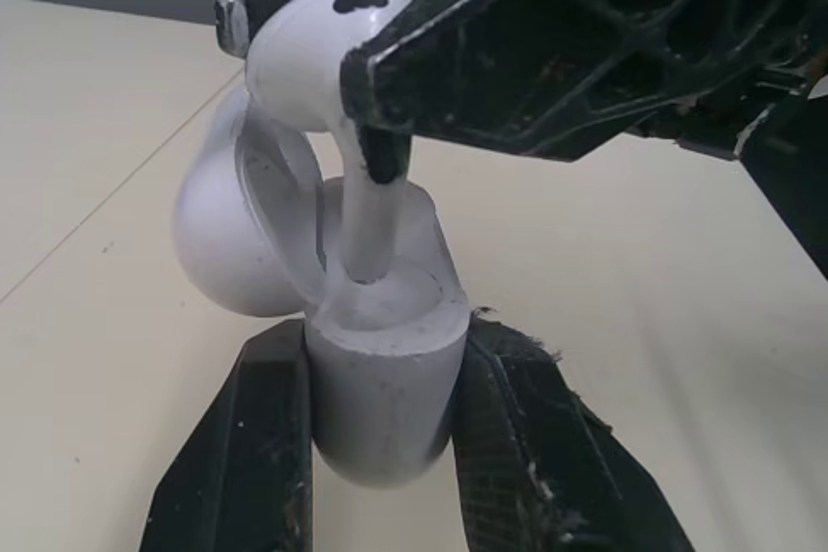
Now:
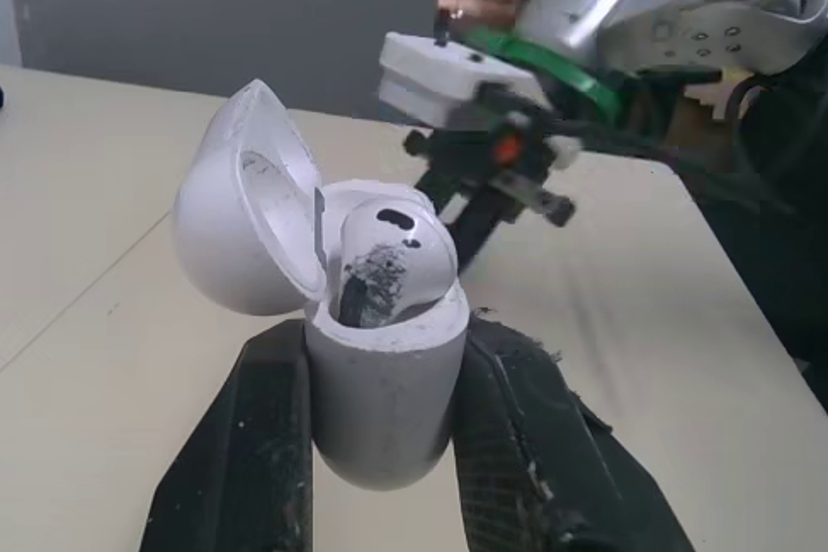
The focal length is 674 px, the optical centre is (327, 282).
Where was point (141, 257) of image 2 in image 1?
[125, 188]
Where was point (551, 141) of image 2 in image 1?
moved
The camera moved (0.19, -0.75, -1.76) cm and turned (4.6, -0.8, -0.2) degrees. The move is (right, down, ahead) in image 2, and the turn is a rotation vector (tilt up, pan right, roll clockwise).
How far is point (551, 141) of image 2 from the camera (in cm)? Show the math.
Same point in image 1: it moved, so can't triangulate
Depth by eye ~ 29.4 cm
